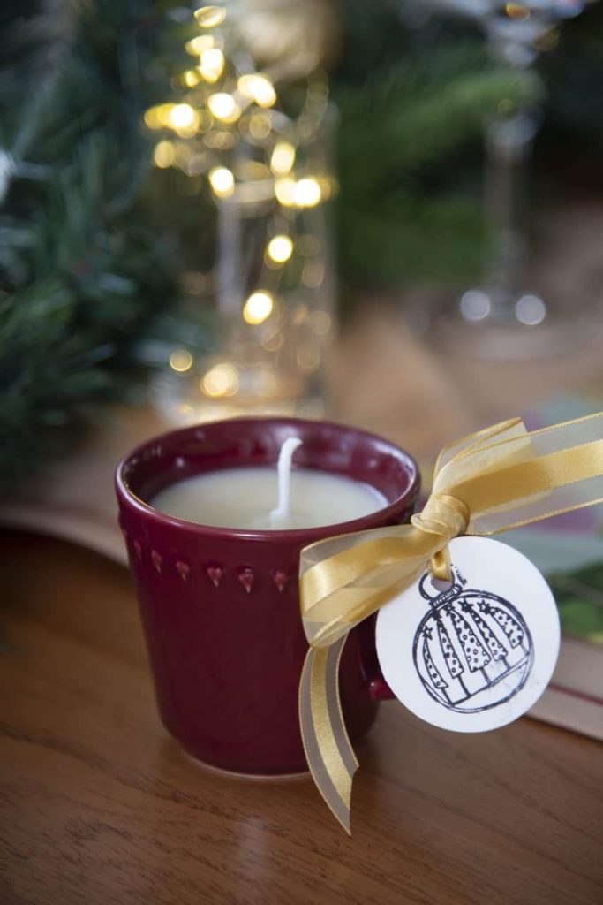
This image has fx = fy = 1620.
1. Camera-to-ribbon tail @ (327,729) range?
~41.6 cm
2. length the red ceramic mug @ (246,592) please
~9.4 cm
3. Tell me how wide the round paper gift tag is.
~4.8 cm
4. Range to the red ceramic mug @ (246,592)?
~41.4 cm
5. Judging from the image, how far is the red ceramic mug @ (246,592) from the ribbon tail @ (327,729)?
~4.1 cm
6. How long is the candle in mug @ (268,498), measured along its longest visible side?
~6.5 cm
